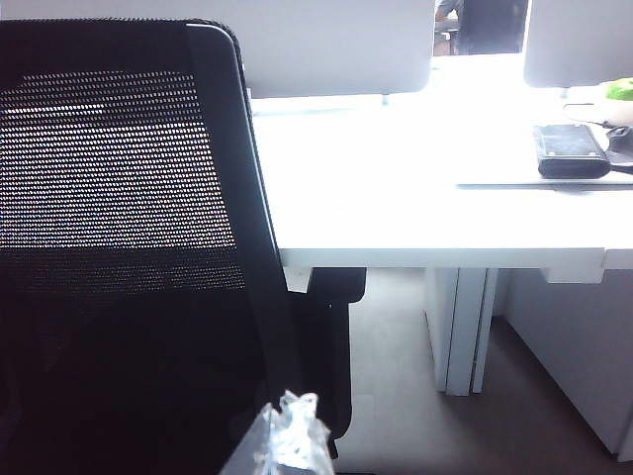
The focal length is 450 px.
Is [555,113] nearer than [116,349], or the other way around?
[116,349]

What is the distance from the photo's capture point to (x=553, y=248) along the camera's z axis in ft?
1.51

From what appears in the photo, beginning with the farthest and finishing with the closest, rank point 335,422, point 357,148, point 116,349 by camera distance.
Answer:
point 357,148 → point 335,422 → point 116,349

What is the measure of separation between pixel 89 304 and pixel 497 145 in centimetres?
64.0

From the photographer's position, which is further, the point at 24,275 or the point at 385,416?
the point at 385,416

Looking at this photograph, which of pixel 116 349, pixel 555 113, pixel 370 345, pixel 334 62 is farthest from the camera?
pixel 370 345

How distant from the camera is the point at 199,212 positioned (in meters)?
0.42

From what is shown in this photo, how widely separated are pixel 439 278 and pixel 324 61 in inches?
24.99

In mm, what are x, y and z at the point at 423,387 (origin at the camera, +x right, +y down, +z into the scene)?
(288, 428, 1278)

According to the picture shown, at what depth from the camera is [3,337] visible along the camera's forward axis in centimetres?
51.8

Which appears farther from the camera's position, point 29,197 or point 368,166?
point 368,166

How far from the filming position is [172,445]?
0.59 metres

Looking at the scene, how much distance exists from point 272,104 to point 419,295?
91.6cm

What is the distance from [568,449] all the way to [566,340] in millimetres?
262

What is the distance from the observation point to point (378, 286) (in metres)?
1.73

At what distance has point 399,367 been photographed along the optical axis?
1.35 m

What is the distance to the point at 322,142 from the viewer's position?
836 mm

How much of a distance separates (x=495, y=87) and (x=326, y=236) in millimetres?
878

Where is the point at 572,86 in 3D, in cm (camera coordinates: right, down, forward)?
(55.8, -33.4, 100.9)

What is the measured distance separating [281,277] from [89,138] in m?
0.22

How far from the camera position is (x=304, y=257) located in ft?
1.62

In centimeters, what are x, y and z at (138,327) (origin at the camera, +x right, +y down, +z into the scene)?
(-20.5, 10.2, 50.6)

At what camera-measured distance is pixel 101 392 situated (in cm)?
55.9
